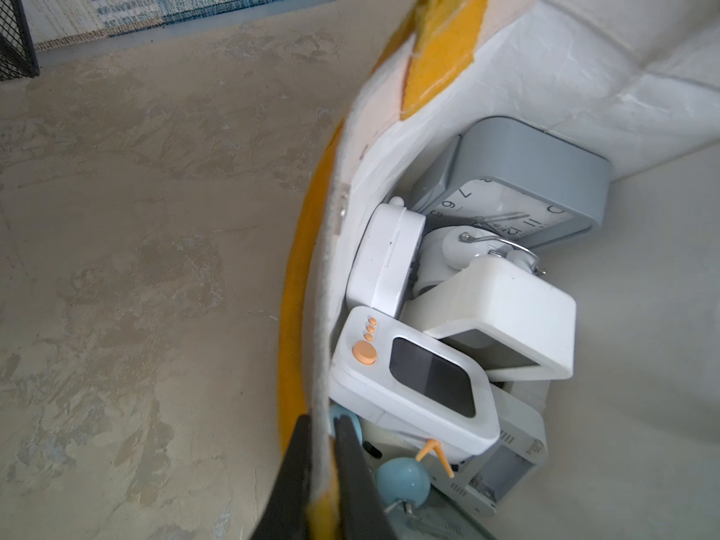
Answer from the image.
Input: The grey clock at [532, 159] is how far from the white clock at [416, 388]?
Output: 0.135 metres
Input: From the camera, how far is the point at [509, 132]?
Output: 0.177 metres
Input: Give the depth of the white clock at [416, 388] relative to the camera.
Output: 0.174 metres
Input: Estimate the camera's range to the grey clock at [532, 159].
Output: 0.176 metres
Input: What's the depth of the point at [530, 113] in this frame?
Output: 0.173 metres
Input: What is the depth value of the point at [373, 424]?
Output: 0.182 metres
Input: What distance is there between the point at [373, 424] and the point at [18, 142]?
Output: 0.408 metres
